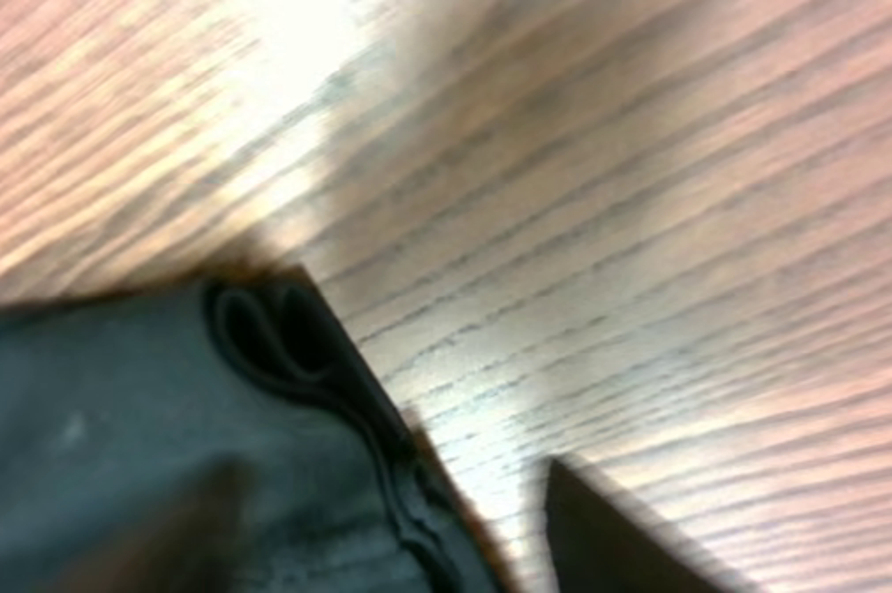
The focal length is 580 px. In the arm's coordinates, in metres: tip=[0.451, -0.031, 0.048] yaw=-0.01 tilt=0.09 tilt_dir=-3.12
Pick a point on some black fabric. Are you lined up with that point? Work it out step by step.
Black fabric: at (29, 422)
Spot straight below the gripper: (411, 316)
Gap right in the picture ≈ -0.113 m
Gap up in the picture ≈ -0.040 m
Picture right, in the arm's axes = (cos(yaw), sin(yaw)) = (cos(-0.01), sin(-0.01)) = (1.000, -0.010)
Picture up, in the arm's axes = (-sin(yaw), cos(yaw)) = (0.010, 1.000)
Move = gap right · picture right + gap up · picture up = -0.113 · (1.000, -0.010) + (-0.040) · (0.010, 1.000) = (-0.113, -0.039) m
Goal = tip + move = (0.451, -0.031) + (-0.113, -0.039) = (0.338, -0.070) m
Distance to move = √((-0.113)² + (-0.039)²) = 0.120 m
Lined up (within 0.02 m)? 0.120 ≥ 0.02, so no
